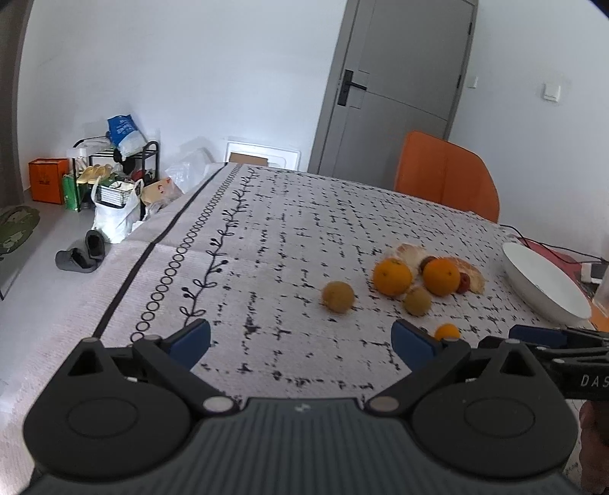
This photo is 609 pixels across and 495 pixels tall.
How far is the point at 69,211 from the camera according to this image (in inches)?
61.42

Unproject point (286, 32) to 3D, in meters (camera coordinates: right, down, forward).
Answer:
(-0.092, -1.318, 1.298)

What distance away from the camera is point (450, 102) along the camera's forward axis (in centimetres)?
152.2

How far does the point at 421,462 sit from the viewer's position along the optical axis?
40 millimetres

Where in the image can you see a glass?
(603,289)

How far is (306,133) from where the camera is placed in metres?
1.648

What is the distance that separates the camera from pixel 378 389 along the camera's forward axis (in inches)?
6.77

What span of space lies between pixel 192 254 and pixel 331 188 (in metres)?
0.328

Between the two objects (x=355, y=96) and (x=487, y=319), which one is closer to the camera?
(x=487, y=319)

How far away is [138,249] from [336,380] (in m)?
0.210

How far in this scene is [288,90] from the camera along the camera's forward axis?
1500 mm

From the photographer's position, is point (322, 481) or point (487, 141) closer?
point (322, 481)

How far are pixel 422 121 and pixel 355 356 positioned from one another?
1.855 meters

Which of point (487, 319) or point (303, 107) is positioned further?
point (303, 107)

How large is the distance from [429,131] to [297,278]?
5.986 feet

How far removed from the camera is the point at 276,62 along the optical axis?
1402 millimetres

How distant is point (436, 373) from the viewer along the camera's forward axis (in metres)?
0.070

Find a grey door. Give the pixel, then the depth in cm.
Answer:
(395,87), 148.6 cm

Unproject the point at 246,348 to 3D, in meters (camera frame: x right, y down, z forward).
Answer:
(-0.037, 0.063, 0.178)
